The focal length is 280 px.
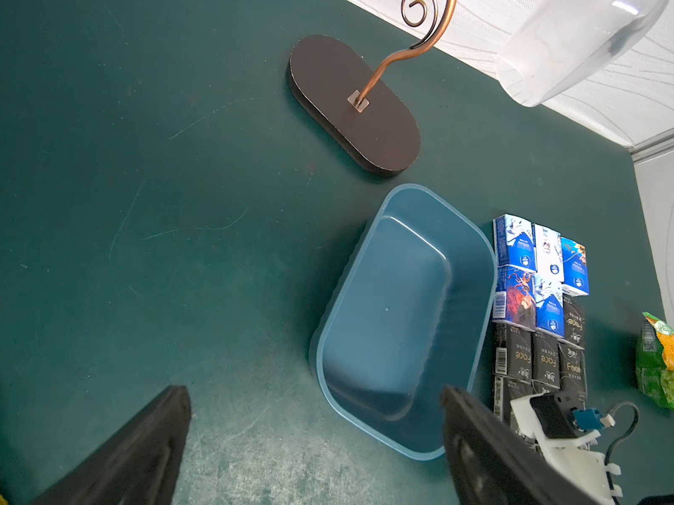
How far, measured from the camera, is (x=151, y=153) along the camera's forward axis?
0.287 metres

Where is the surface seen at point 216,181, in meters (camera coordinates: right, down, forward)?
(-0.136, -0.075, 0.307)

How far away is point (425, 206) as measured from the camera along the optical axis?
14.09 inches

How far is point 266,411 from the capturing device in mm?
278

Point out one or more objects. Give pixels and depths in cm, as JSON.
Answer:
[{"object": "pocket tissues", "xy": [541, 305], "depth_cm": 41.8}, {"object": "storage box", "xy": [389, 306], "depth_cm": 35.2}]

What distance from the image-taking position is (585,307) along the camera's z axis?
1.602ft

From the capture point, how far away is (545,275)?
434 mm

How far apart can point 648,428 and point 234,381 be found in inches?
24.70

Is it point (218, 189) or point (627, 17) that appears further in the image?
point (218, 189)

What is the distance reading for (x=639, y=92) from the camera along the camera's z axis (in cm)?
55.4

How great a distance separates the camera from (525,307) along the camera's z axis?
1.329 ft

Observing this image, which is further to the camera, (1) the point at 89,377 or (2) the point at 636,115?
(2) the point at 636,115

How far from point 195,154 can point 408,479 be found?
0.407 meters

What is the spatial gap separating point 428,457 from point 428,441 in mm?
19

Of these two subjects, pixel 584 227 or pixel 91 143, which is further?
pixel 584 227

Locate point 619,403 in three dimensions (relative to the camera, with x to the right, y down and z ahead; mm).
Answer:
(421, 211, 461)

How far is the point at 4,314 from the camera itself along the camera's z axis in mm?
218

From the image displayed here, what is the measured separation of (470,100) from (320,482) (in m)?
0.559
